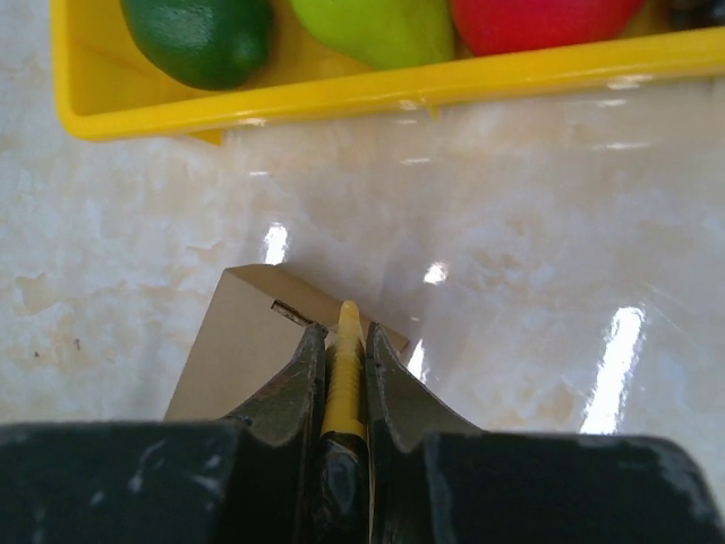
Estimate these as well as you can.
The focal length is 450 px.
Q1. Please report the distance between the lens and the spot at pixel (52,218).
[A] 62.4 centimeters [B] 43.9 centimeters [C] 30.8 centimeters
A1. [C] 30.8 centimeters

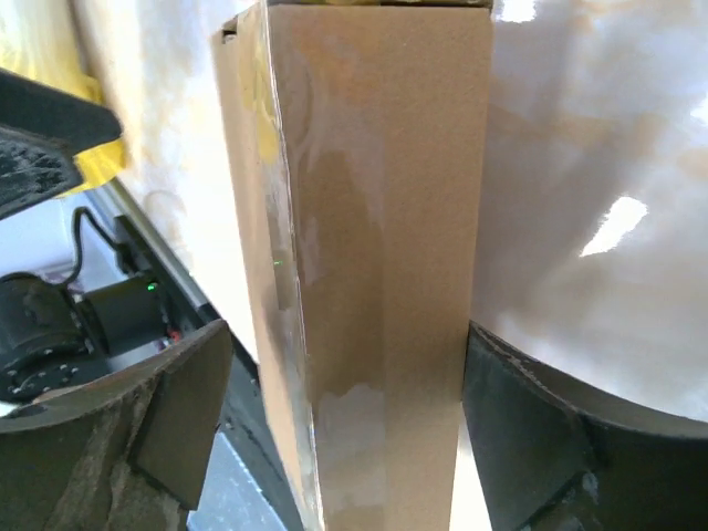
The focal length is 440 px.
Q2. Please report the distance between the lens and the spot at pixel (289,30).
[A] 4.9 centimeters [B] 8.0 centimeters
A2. [B] 8.0 centimeters

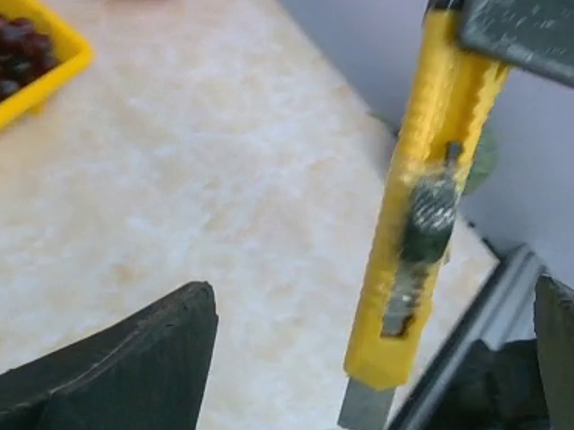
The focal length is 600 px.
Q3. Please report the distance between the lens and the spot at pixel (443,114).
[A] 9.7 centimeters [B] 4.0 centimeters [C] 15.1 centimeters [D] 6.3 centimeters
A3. [C] 15.1 centimeters

